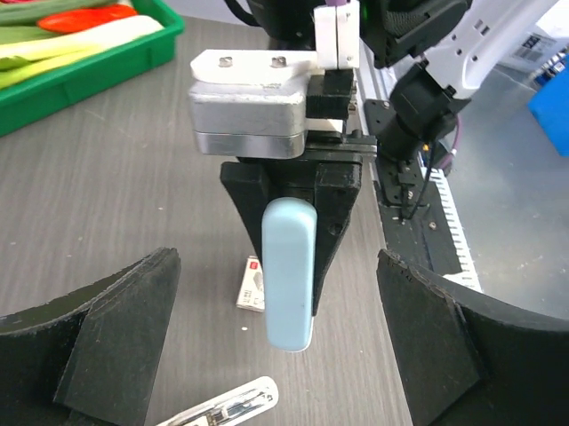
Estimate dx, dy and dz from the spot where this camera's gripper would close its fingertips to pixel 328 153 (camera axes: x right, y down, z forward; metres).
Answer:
(0.024, -0.048, 0.021)

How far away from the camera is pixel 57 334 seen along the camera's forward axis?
0.067 metres

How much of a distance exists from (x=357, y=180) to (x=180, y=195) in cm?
31.2

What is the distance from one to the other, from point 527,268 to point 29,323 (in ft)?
1.940

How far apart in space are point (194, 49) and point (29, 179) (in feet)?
1.028

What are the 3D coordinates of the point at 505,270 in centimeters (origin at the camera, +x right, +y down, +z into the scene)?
(31.2, 7.9, 49.0)

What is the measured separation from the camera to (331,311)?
407 millimetres

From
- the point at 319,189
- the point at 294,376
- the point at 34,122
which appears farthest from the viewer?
the point at 34,122

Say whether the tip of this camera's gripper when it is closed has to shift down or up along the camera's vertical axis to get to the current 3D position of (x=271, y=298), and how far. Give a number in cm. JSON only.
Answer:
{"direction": "down", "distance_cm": 3.1}

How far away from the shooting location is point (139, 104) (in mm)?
483

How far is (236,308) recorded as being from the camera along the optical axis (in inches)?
15.17

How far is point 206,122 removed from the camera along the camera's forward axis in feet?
0.404

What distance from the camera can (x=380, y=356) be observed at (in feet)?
1.298

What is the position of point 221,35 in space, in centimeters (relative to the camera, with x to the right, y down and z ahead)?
(-10.8, -30.5, 58.7)

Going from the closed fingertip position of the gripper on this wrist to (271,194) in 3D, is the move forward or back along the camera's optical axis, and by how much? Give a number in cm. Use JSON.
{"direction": "forward", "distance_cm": 4.8}

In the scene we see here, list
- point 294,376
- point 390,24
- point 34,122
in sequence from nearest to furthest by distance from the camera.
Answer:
point 390,24
point 294,376
point 34,122

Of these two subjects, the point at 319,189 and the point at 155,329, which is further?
the point at 319,189

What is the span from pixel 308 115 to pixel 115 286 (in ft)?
0.274

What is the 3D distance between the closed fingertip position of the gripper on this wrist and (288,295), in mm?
61

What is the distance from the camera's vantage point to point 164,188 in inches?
17.03

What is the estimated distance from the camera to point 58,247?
0.373 m

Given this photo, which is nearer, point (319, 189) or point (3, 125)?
point (319, 189)

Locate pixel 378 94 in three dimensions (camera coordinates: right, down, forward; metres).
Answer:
(0.161, -0.208, 0.601)

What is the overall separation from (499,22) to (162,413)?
0.501m

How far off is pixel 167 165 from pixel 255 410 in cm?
30.4

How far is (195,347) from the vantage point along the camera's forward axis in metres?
0.358
